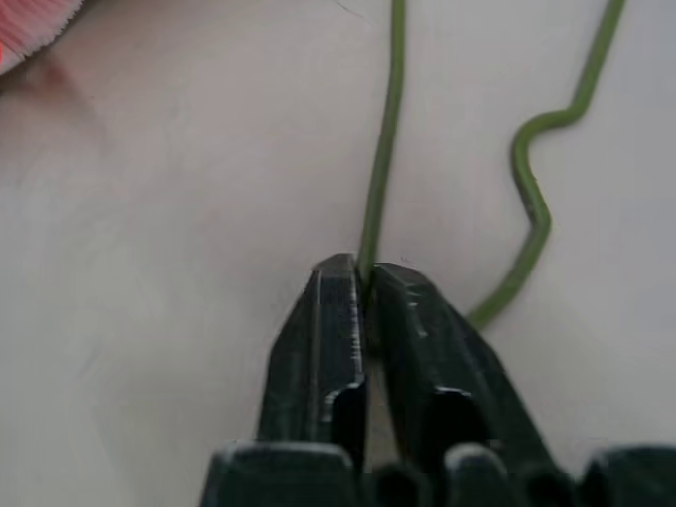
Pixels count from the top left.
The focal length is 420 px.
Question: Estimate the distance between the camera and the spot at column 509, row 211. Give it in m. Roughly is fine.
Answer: 0.11 m.

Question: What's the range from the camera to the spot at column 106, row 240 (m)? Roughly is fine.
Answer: 0.11 m.

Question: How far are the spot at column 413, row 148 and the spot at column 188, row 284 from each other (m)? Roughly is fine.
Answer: 0.07 m.

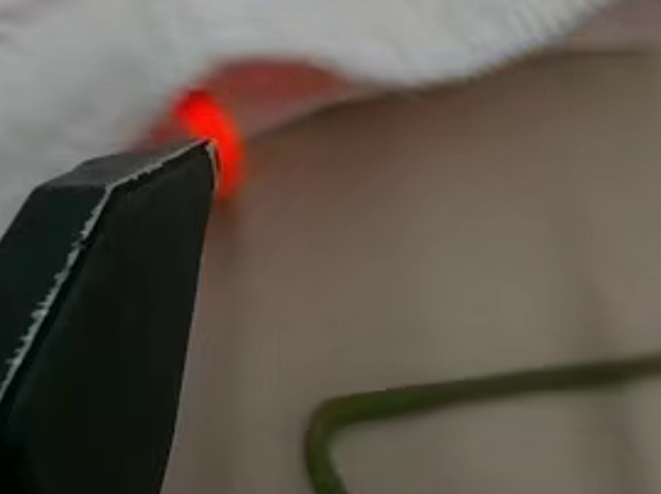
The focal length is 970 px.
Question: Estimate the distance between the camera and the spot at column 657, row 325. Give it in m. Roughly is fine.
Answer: 0.17 m.

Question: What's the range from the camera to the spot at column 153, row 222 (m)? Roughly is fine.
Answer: 0.08 m.

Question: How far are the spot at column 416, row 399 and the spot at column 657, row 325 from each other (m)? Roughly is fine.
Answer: 0.05 m.

